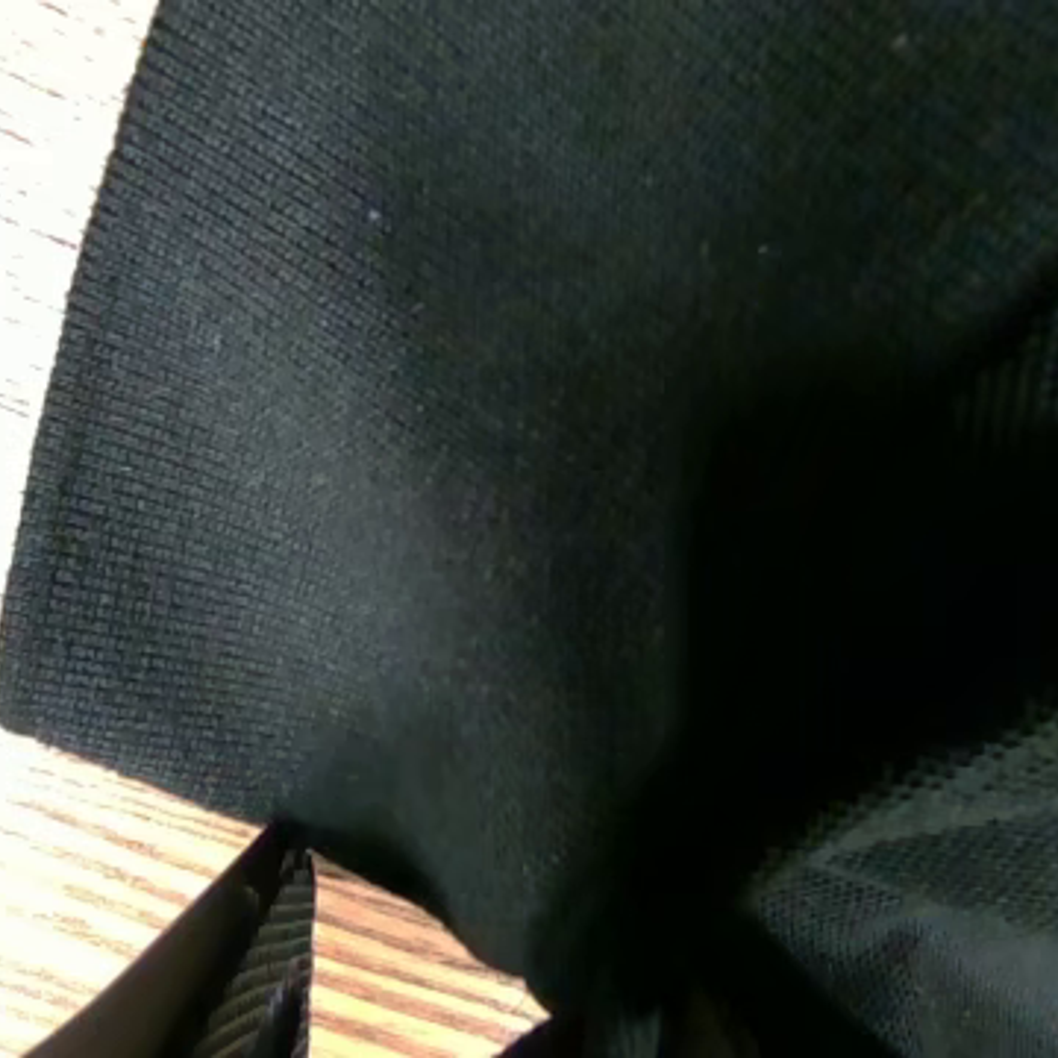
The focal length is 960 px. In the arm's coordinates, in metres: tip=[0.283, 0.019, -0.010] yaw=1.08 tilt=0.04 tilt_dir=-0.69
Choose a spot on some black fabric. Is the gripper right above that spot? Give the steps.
Black fabric: at (721, 527)
Spot straight below the gripper: (470, 838)
Gap right in the picture ≈ 0.023 m
Gap up in the picture ≈ 0.034 m
Picture right, in the arm's axes = (cos(yaw), sin(yaw)) = (cos(1.08), sin(1.08)) = (0.471, 0.882)
Picture up, in the arm's axes = (-sin(yaw), cos(yaw)) = (-0.882, 0.471)
Move = gap right × picture right + gap up × picture up = 0.023 × (0.471, 0.882) + 0.034 × (-0.882, 0.471) = (-0.019, 0.036) m
Goal = tip + move = (0.283, 0.019) + (-0.019, 0.036) = (0.264, 0.055) m
Length of the move = √((-0.019)² + 0.036²) = 0.041 m
Lined up (within 0.02 m)? 0.041 ≥ 0.02, so no
